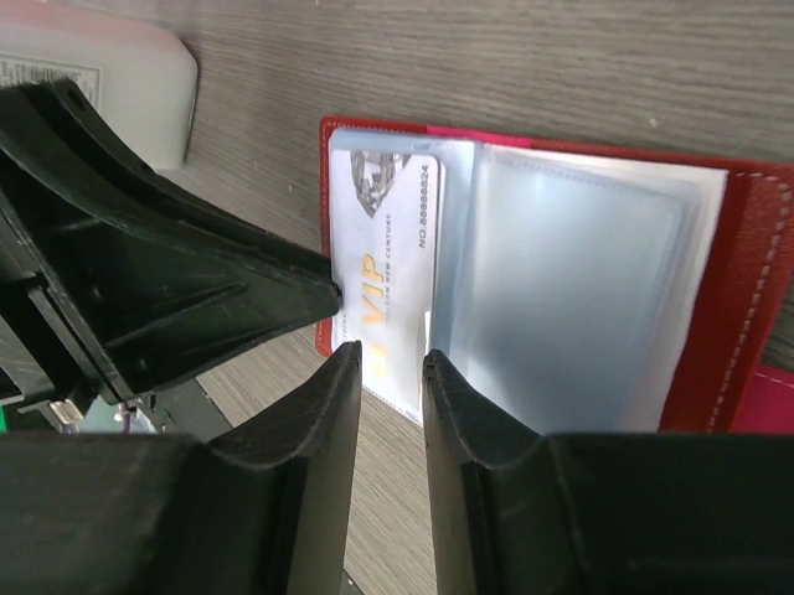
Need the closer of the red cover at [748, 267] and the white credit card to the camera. the red cover
